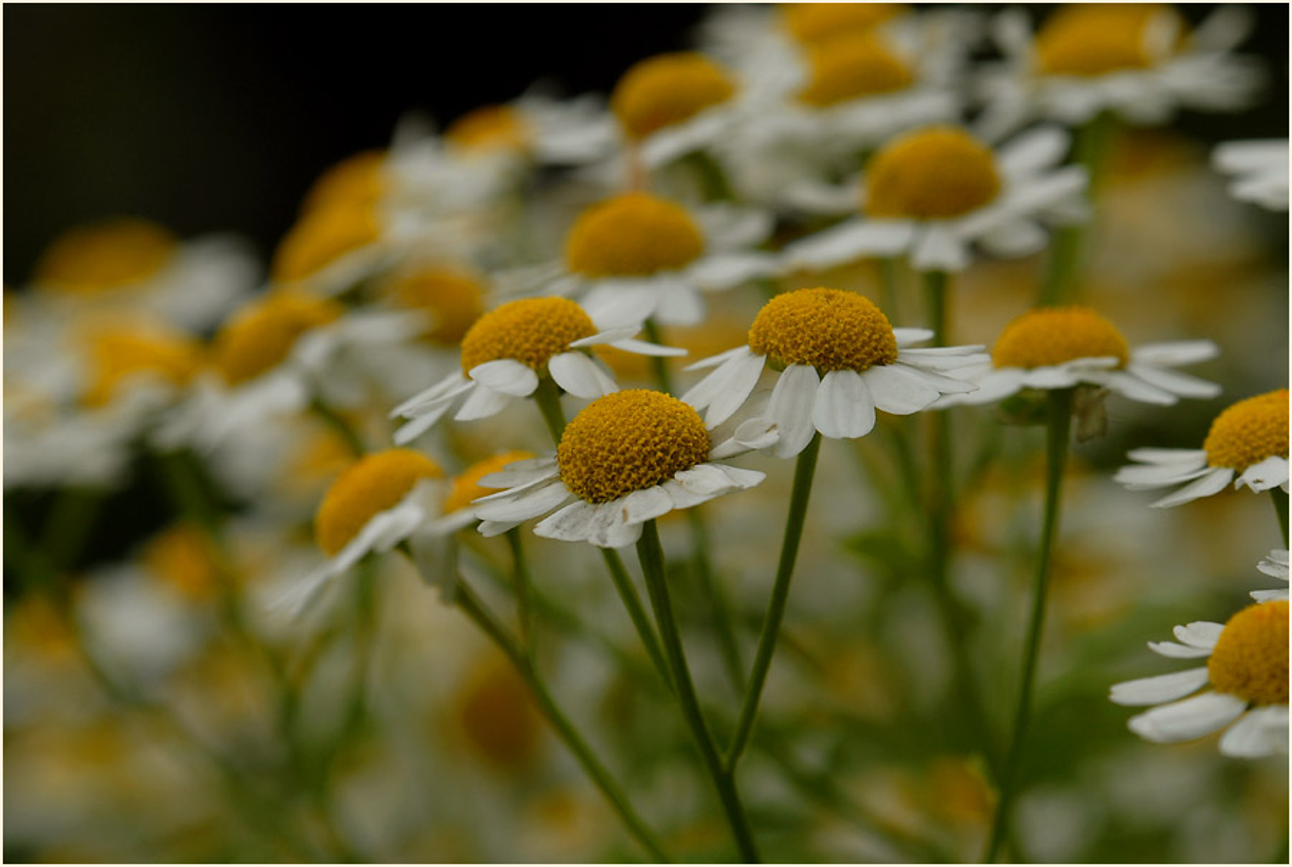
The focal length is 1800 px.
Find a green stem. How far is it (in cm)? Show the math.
Pixel: (775, 599)
Opposite edges: (732, 768), (816, 435)
Apparent size = √((816 − 732)² + (768 − 435)²) = 343 px
Physical size ≈ 2.2 cm
Distance = focal length × physical size / apparent size = 1800 × 2.2 / 343 = 11.5 cm
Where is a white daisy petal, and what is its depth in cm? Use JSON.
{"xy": [1187, 718], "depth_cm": 11.1}
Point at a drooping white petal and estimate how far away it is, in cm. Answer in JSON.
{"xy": [1159, 688], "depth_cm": 11.6}
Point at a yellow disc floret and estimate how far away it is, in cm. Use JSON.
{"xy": [629, 444], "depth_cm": 11.8}
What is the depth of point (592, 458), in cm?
11.8
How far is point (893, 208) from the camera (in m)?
0.16
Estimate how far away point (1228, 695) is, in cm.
11.2
